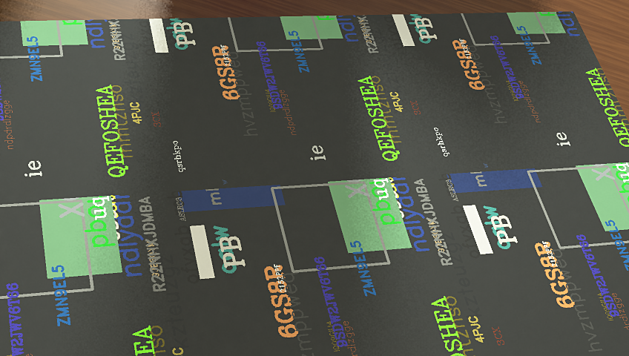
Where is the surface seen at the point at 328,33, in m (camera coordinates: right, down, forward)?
(0.005, -0.054, 0.410)

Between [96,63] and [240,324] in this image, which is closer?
[240,324]

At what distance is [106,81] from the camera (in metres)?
0.374

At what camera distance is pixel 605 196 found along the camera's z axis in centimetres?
38.8

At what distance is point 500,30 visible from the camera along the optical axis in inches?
16.95

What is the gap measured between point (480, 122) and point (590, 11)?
11.4cm

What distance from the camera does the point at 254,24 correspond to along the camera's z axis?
40.5 cm

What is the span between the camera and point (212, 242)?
0.343m

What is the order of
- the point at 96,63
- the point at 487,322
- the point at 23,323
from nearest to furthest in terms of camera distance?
the point at 23,323, the point at 487,322, the point at 96,63

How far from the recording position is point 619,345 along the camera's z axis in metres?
0.351

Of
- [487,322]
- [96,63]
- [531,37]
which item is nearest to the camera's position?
[487,322]

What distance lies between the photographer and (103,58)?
380 millimetres

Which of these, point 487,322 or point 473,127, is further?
point 473,127

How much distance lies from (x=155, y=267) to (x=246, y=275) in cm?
2.8

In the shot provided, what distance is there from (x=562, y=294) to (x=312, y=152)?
0.095m

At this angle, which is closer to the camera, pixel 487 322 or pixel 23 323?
pixel 23 323

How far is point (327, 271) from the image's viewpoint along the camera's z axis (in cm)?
34.5

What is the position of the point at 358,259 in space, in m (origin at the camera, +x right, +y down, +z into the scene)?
(0.014, 0.026, 0.350)

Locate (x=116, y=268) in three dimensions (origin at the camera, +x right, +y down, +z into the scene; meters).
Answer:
(-0.059, 0.027, 0.330)

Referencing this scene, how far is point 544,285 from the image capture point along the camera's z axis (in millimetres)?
359

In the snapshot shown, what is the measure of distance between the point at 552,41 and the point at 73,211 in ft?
0.662

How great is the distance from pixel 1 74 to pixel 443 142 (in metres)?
0.152

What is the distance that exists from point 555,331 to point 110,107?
6.36 inches
